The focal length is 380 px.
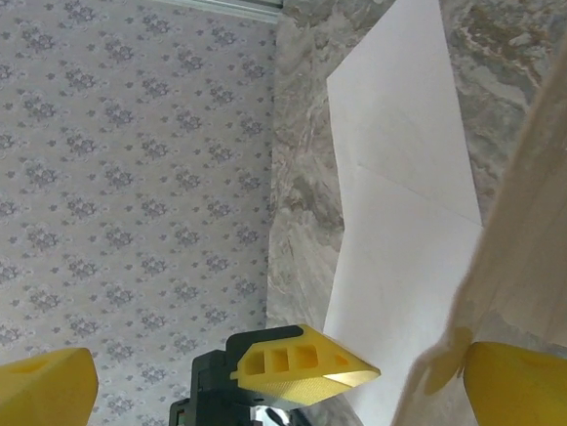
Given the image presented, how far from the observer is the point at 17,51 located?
2.100 feet

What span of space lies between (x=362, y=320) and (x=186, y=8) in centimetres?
65.6

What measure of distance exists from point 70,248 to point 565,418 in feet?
2.55

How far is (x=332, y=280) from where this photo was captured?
0.54 meters

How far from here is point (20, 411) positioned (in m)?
0.07

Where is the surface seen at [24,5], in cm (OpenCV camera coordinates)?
(-43.9, -35.2, 63.8)

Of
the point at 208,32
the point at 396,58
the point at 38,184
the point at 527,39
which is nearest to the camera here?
the point at 527,39

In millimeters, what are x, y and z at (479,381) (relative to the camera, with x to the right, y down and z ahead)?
(46, 39, 88)

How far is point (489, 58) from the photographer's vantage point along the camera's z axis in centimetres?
30.8

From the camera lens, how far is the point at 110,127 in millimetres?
705

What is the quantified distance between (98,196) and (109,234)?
7.4cm

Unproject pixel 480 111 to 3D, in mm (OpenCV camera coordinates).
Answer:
(162, -83, 316)

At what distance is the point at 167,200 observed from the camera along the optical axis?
0.76m

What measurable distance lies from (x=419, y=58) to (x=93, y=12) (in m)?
0.60

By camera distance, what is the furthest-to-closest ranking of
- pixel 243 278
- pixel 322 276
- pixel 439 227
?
pixel 243 278 > pixel 322 276 > pixel 439 227

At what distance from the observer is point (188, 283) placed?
0.79 m

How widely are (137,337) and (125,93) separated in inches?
18.85

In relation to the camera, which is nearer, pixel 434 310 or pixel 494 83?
pixel 494 83

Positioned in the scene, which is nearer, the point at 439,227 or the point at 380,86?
the point at 439,227

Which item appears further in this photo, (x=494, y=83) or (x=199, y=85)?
(x=199, y=85)

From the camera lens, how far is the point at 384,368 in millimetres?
430

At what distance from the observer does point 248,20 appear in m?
0.78

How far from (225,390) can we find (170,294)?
63.9 cm
